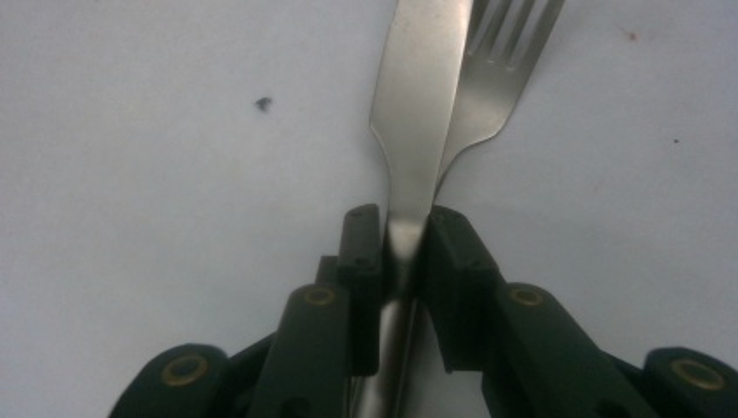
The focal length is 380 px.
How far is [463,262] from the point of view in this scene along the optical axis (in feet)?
0.23

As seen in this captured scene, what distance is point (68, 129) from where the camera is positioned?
130mm

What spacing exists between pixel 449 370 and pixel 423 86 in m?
0.06

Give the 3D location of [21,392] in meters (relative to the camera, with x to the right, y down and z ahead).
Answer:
(-0.120, 0.064, 0.131)

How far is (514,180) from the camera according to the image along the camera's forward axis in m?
0.11

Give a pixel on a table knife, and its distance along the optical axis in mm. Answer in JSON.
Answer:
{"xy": [418, 112], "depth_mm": 86}

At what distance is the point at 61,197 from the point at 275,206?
78mm

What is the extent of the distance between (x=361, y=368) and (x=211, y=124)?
9.2cm

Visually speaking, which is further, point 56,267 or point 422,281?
point 56,267

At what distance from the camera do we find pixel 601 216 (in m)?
0.11

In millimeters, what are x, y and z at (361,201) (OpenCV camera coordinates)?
(-2, -3, 117)

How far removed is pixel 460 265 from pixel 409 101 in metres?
0.04

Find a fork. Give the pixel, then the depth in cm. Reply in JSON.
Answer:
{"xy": [496, 79], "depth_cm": 8.7}

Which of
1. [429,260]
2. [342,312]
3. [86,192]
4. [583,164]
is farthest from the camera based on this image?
[86,192]

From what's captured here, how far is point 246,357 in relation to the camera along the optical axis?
0.204 ft

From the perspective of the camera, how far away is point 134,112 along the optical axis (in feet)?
0.42

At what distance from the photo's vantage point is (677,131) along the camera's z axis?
0.10 metres

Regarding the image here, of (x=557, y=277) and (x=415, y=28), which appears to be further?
(x=557, y=277)

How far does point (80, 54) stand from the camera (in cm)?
13.0
